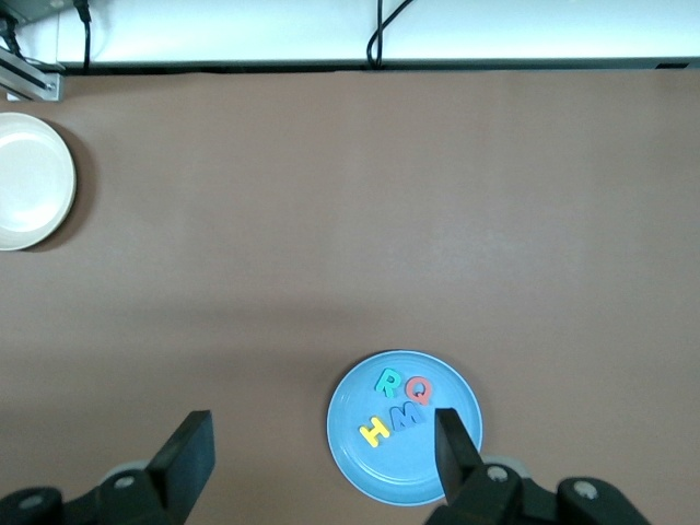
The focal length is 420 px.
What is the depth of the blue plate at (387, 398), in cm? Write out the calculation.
Physical span ≈ 19.8 cm
Opposite edges: (355, 485), (448, 365)
Span in the image = sqrt((448 - 355)^2 + (485 - 365)^2) = 152 px
Depth = focal length * physical span / span in the image = 420 * 19.8 / 152 = 54.7 cm
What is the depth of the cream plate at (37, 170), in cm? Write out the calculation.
Physical span ≈ 17.7 cm
Opposite edges: (38, 119), (38, 242)
Span in the image = 242 - 119 = 123 px
Depth = focal length * physical span / span in the image = 420 * 17.7 / 123 = 60.4 cm
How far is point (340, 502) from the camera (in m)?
0.565
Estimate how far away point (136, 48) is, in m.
0.624
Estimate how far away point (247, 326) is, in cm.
58.6
